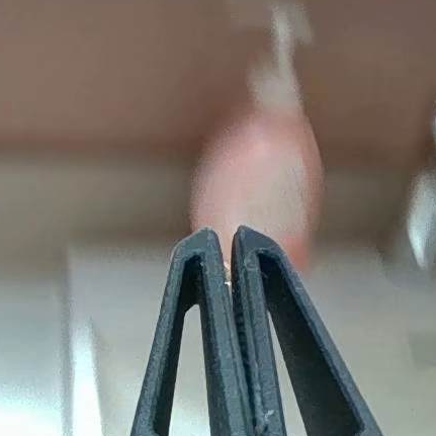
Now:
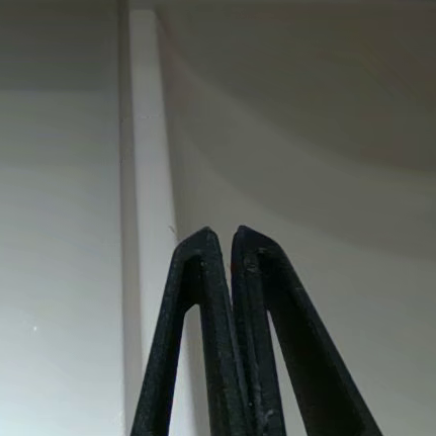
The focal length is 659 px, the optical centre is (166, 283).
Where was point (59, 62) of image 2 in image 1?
[12, 366]
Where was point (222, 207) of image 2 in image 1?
out of view
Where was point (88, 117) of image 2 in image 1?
[38, 422]
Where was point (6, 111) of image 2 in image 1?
out of view
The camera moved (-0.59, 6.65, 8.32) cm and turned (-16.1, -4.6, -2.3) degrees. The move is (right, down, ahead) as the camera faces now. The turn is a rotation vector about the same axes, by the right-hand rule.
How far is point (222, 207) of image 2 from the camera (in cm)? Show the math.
In image 1: out of view, so can't triangulate
Depth: about 39.0 cm
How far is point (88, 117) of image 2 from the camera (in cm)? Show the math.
In image 1: (38, 422)
Lens distortion: small
Without the rotation = (38, 422) rotated by (16.1, 4.6, 2.3) degrees = (93, 230)
Disparity in y = 230 - 117 = 113 px
Pixels from centre = 230 - 283 = -53 px
Depth = (focal length * move down - pixels from centre * move ahead) / disparity = (659 * 6.65 - (-53) * 8.32) / 113 = (4382.35 - (-440.96)) / 113 = 4823.31 / 113 = 42.7 cm
